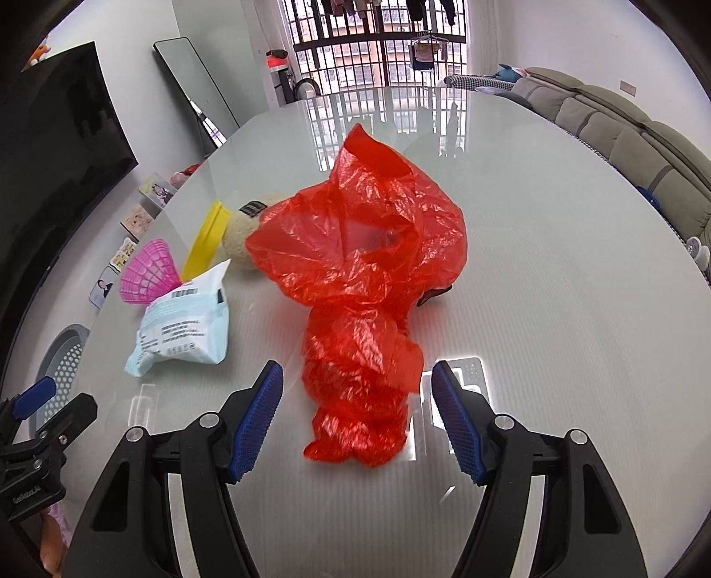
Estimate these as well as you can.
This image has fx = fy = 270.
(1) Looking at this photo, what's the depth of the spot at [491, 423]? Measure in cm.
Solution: Close to 7.1 centimeters.
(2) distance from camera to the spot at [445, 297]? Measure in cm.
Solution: I'd say 17.4 centimeters.
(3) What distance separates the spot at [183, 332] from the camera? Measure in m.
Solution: 0.141 meters, roughly.
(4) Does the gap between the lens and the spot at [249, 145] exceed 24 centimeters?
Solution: Yes
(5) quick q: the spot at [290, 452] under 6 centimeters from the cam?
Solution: No
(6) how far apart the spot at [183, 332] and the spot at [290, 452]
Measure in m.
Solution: Around 0.094 meters.
